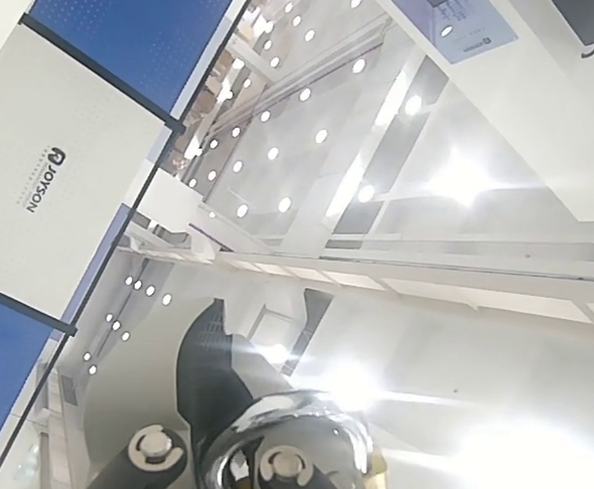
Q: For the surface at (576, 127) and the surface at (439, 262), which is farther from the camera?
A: That's the surface at (439, 262).
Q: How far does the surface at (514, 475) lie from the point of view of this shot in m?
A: Approximately 5.12 metres.
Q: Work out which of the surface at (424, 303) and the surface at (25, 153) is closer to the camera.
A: Going with the surface at (25, 153).
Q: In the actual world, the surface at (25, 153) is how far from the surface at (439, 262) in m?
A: I get 4.98 metres.
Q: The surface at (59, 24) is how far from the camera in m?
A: The camera is 2.86 metres from the surface at (59, 24).
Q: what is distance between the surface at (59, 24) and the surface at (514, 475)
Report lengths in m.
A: approx 5.77 metres
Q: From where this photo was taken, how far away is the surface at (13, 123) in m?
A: 2.73 metres from the camera.
